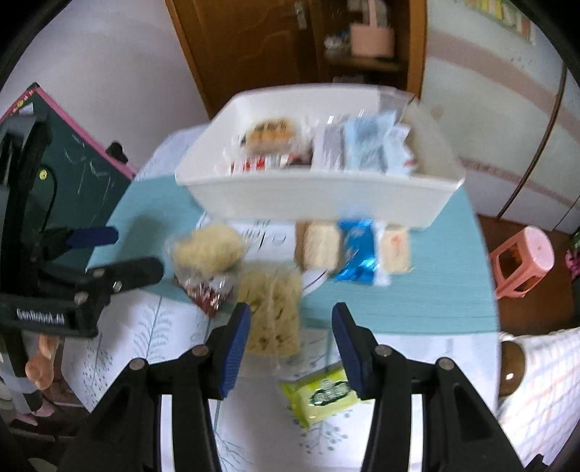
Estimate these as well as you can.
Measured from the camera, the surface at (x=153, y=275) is 4.7 inches away.
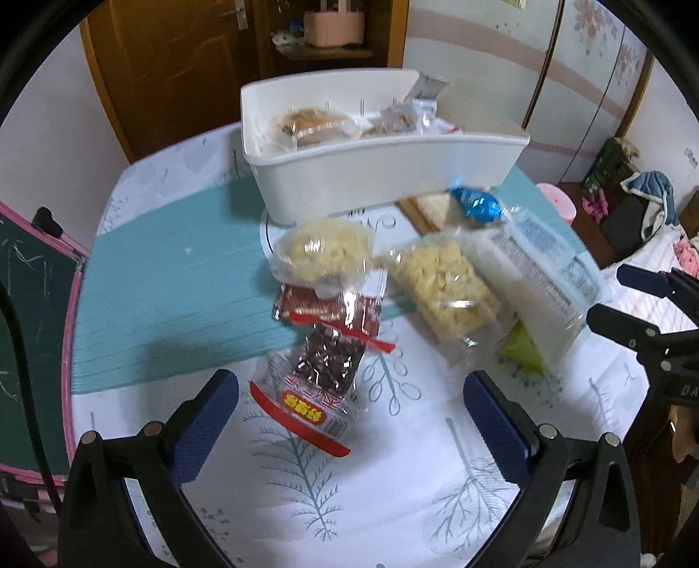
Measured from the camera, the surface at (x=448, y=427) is 6.5 inches away.
